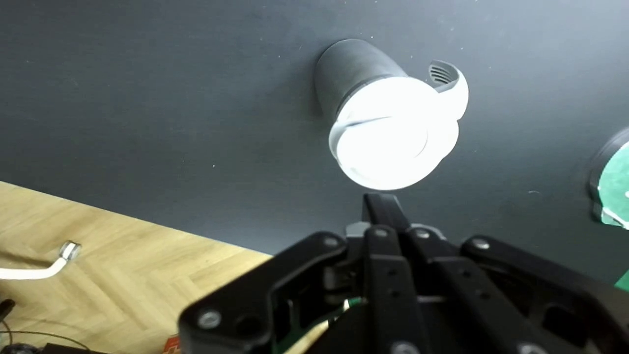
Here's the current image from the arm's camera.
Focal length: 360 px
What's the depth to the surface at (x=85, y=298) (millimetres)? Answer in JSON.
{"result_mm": 1605}
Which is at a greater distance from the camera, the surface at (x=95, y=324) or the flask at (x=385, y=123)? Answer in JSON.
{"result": "surface at (x=95, y=324)"}
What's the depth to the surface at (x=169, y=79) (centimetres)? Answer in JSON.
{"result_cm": 46.8}
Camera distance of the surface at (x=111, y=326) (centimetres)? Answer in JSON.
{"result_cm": 169.2}
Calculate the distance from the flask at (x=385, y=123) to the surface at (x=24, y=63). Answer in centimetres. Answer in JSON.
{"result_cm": 46.9}
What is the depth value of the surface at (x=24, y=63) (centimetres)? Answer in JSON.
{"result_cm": 45.0}
